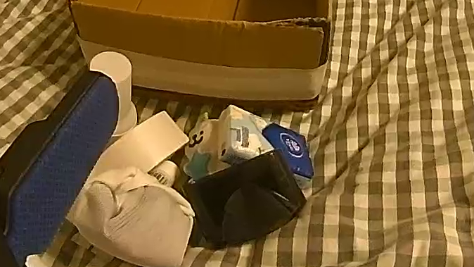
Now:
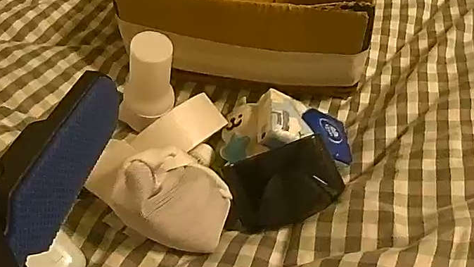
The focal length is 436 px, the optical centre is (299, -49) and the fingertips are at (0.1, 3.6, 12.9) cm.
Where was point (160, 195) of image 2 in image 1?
[122, 215]
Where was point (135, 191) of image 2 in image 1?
[97, 212]
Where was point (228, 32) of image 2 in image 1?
[186, 50]
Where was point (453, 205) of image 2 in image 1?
[414, 217]
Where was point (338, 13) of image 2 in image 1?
[293, 30]
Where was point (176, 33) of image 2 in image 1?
[136, 52]
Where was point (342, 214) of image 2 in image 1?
[303, 229]
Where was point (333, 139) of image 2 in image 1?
[294, 154]
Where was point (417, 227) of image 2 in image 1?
[377, 240]
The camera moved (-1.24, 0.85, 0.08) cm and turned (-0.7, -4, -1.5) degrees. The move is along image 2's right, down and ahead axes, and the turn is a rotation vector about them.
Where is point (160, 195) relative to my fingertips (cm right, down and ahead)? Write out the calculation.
Same point in image 1: (122, 215)
Lens distortion: too large to triangulate
Estimated depth ≈ 20.1 cm
Right of the camera ≈ -7.5 cm
Down from the camera ≈ 13.3 cm
Offset = (right, down, depth) - fingertips = (-7.5, 13.3, 20.1) - (0.1, 3.6, 12.9) = (-7.6, 9.7, 7.2) cm
Between the fingers? no
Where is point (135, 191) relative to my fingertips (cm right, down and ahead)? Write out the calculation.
Same point in image 1: (97, 212)
Lens distortion: too large to triangulate
Estimated depth ≈ 19.8 cm
Right of the camera ≈ -8.9 cm
Down from the camera ≈ 13.0 cm
Offset = (right, down, depth) - fingertips = (-8.9, 13.0, 19.8) - (0.1, 3.6, 12.9) = (-9.0, 9.4, 6.9) cm
Between the fingers? no
